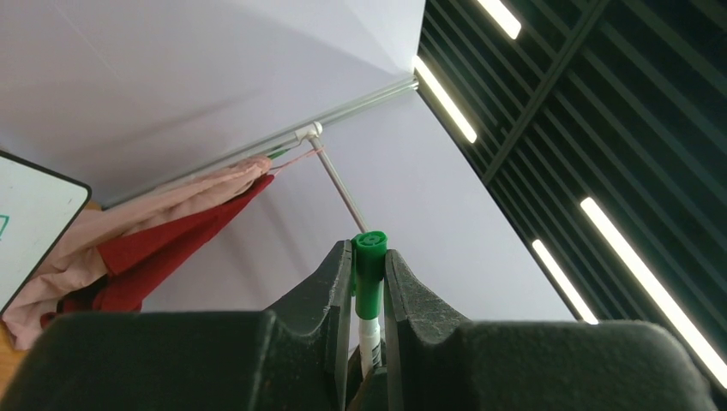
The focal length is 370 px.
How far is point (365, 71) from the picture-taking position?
1.038 meters

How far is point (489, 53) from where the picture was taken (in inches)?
105.53

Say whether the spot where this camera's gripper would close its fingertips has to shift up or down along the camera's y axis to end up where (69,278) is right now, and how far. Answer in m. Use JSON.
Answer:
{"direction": "down", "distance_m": 0.083}

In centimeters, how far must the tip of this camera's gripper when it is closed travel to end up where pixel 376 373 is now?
6.7

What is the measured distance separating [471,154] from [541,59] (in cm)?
108.1

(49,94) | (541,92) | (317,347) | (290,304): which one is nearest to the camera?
(317,347)

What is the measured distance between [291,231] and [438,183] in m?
0.424

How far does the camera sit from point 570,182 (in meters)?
2.443

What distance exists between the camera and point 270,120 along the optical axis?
1012mm

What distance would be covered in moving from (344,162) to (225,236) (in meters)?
0.377

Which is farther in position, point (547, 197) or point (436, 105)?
point (436, 105)

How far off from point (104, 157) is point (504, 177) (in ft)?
9.150

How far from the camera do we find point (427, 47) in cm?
328.4

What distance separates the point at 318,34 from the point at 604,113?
1.857m

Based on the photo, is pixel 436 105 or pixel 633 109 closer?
pixel 633 109

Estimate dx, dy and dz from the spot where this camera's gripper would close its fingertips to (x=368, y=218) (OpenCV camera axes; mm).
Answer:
(-4, 7, 835)

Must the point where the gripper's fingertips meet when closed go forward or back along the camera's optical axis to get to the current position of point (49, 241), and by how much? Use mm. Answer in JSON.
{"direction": "forward", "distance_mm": 297}

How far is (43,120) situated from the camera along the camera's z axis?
0.686m

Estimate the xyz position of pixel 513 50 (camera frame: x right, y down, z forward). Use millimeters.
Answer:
(967, -1065, 2469)

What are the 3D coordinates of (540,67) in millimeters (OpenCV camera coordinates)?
(1072, -894, 2310)

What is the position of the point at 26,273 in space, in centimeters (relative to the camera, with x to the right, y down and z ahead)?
(-41.4, 7.7, 44.0)

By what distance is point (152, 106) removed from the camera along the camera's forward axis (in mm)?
781

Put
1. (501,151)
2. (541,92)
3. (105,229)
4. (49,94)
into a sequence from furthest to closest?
(501,151)
(541,92)
(49,94)
(105,229)

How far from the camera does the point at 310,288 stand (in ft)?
0.318

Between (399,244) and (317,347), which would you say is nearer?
(317,347)

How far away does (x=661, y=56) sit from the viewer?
1.733 m

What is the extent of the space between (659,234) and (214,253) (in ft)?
7.477
